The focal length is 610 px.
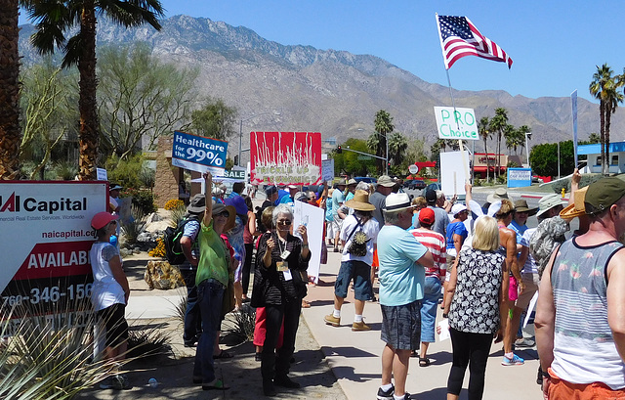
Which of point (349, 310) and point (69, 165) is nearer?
point (349, 310)

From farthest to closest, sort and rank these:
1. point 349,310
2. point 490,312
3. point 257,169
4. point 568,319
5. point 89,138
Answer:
point 89,138, point 257,169, point 349,310, point 490,312, point 568,319

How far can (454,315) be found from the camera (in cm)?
509

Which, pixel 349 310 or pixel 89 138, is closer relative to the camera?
pixel 349 310

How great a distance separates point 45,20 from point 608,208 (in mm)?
15612

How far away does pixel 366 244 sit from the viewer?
8094mm

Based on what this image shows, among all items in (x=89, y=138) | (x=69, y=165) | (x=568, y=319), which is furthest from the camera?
(x=69, y=165)

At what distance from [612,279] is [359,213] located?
522 cm

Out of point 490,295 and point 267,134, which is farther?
point 267,134

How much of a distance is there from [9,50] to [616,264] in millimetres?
10705

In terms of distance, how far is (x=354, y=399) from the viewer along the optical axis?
219 inches

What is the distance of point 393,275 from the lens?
5375 mm

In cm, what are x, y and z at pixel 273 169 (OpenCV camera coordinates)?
(-71, -56, 1116)

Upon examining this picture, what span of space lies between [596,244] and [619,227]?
17 centimetres

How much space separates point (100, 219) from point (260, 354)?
7.29 ft

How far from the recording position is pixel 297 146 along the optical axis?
1119 cm

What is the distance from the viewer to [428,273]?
6641mm

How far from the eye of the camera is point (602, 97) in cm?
6344

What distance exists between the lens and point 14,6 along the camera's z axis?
1067 centimetres

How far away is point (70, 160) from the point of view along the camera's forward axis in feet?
155

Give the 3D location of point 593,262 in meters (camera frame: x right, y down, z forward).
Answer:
(1.40, 0.31, 3.03)

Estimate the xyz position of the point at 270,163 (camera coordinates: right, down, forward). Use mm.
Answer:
(-779, -662, 11133)

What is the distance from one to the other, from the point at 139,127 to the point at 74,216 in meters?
43.6
